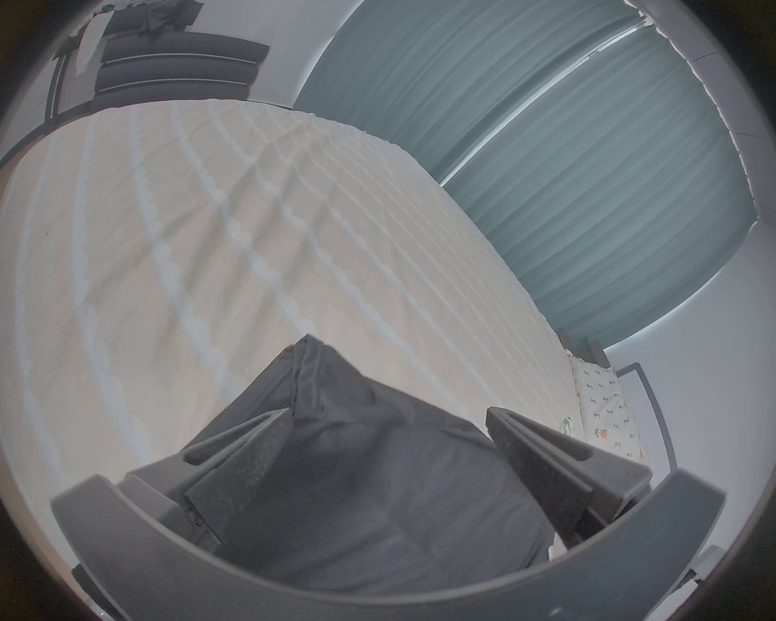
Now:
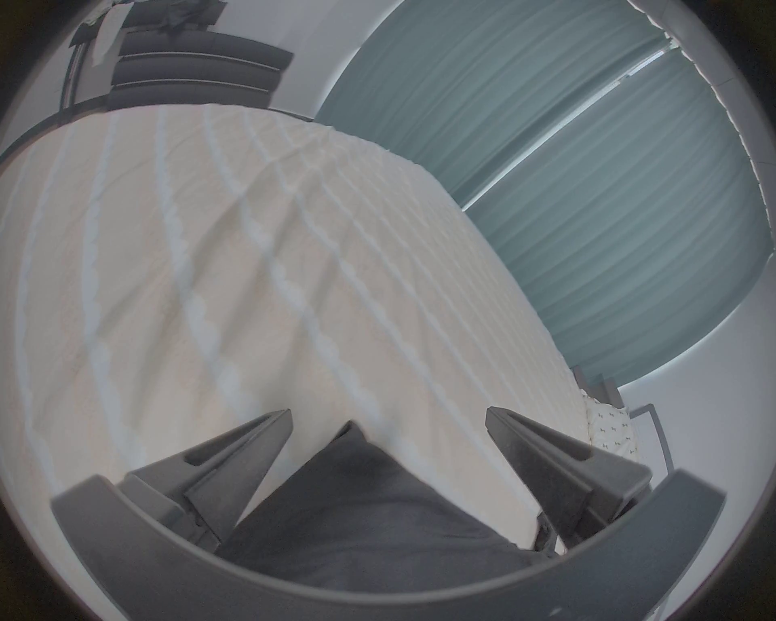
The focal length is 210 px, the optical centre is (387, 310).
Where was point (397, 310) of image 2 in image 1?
[374, 244]
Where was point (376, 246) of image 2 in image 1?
[356, 202]
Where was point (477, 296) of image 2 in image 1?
[448, 248]
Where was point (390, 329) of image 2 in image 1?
[369, 254]
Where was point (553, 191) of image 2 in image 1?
[526, 161]
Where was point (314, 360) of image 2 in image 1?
[313, 263]
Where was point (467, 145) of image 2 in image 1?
[442, 123]
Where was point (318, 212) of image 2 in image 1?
[309, 177]
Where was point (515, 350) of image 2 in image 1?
[488, 295]
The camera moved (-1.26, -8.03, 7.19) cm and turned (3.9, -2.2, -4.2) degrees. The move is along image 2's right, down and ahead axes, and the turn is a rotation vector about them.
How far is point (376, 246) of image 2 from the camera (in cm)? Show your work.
In image 1: (356, 202)
Lens distortion: too large to triangulate
Depth by eye ≈ 28.4 cm
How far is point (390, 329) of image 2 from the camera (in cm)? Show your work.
In image 1: (369, 254)
Lens distortion: small
With the camera's turn undone = (369, 254) rotated by (-3.9, 2.2, 4.2) degrees = (381, 268)
Shift in y = 268 − 329 = -61 px
Pixels from centre = 268 − 310 = -42 px
Depth = (focal length × move down − pixels from centre × move ahead) ÷ shift = (210 × (-8.03) − (-42) × 7.19) ÷ (-61) = (-1686.3 − (-301.98)) ÷ (-61) = -1384.32 ÷ (-61) = 22.7 cm
